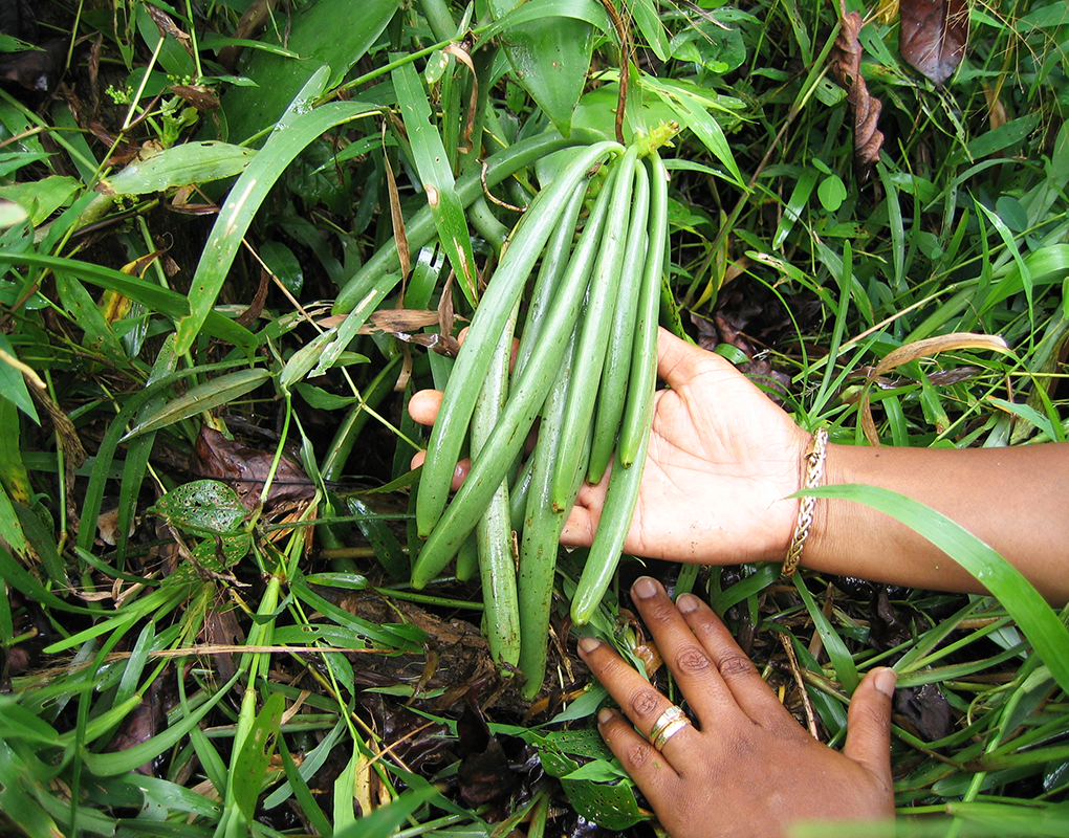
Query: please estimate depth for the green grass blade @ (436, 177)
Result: That's 0.315 metres.
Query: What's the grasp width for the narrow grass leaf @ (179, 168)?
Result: It measures about 0.016 metres.
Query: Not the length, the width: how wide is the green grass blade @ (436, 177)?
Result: Probably around 0.013 metres.
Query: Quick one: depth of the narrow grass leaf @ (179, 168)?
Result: It's about 0.304 metres away.
